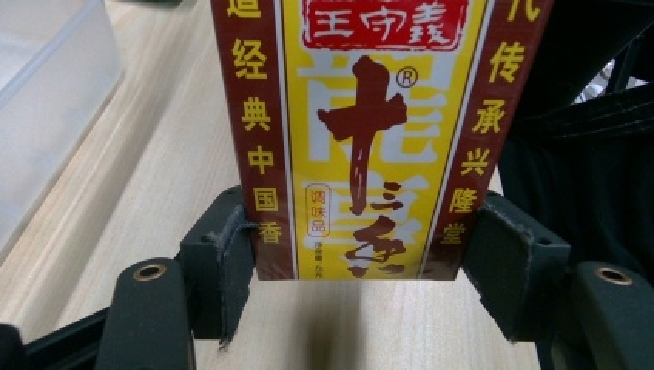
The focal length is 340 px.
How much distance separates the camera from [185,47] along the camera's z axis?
21.5 centimetres

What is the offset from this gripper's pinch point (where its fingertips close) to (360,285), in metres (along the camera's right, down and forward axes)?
(0.005, 0.037, 0.035)

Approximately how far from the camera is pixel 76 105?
15.7 centimetres

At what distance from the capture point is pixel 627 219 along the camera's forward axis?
23.1cm

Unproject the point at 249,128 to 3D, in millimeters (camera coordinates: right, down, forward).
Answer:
(-16, -11, 68)

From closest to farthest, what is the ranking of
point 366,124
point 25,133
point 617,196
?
point 366,124 → point 25,133 → point 617,196

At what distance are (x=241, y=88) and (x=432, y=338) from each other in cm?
12.9

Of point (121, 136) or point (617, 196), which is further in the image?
point (617, 196)

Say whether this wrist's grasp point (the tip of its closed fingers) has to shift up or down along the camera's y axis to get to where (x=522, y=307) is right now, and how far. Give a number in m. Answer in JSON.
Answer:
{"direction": "down", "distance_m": 0.018}

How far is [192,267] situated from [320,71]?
45 mm

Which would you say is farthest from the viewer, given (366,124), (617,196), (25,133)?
(617,196)

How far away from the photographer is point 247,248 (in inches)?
3.25

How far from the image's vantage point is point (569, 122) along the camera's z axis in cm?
26.6

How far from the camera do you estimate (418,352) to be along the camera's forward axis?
0.137 meters

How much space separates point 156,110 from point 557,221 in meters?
0.289

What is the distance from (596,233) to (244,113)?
0.271 metres

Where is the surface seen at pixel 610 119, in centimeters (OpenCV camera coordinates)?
(20.8, -4.8, 24.4)

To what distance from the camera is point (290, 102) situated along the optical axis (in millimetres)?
65

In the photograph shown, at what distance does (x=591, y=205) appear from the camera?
0.244 meters

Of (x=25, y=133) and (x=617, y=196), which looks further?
(x=617, y=196)

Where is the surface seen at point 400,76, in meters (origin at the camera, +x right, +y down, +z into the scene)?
(0.014, -0.020, 0.062)

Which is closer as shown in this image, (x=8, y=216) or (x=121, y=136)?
(x=8, y=216)

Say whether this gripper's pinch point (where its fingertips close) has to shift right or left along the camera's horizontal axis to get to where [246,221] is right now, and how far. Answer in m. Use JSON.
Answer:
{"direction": "left", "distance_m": 0.029}

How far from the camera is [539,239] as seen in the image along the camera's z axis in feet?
0.218

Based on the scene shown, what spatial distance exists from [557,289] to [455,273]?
2.6 centimetres

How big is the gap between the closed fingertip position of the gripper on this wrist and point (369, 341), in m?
0.062

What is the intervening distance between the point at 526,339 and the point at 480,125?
0.153 feet
